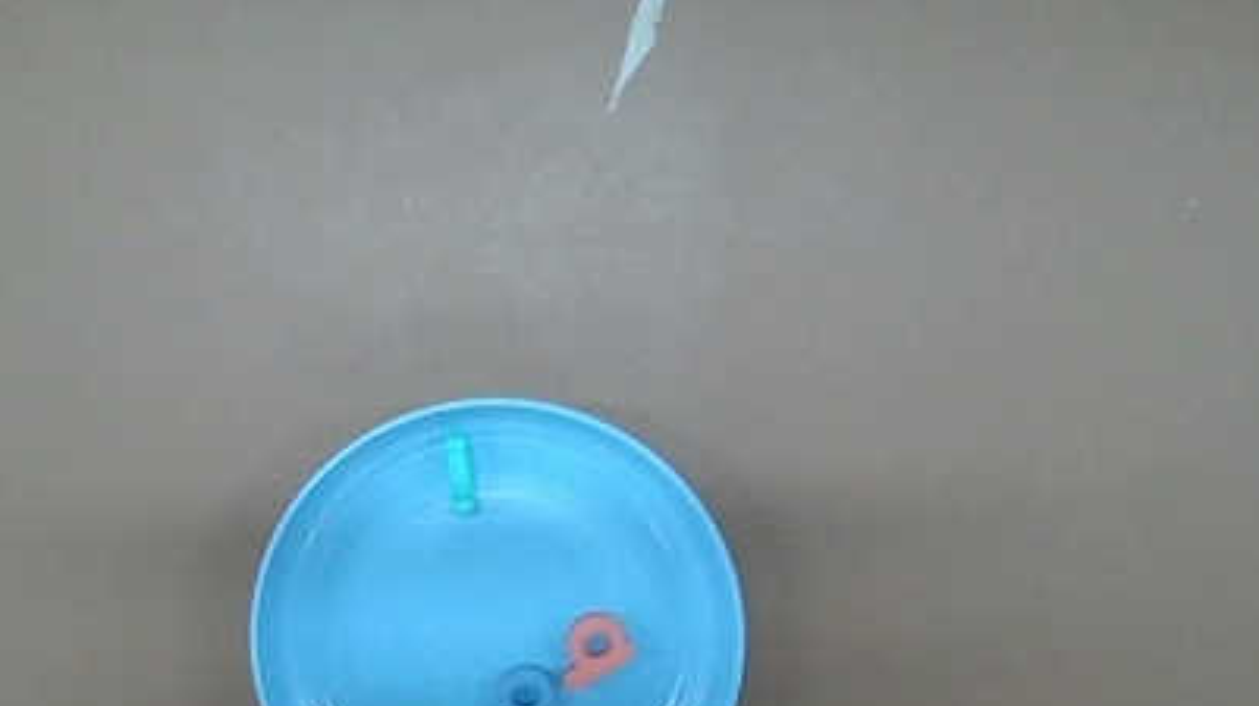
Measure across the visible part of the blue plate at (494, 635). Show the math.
Physical span ≈ 19.7 cm
Edge pixels: (252, 638), (742, 638)
Span in pixels = 742 - 252 = 490 px
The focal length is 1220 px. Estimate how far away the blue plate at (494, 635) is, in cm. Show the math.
Distance = focal length * physical span / span in pixels = 1220 * 19.7 / 490 = 49.0 cm
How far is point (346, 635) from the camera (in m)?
0.507
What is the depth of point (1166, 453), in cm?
49.4
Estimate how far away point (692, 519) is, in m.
0.481
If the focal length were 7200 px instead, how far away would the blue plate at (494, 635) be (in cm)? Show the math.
Distance = focal length * physical span / span in pixels = 7200 * 19.7 / 490 = 289.5 cm
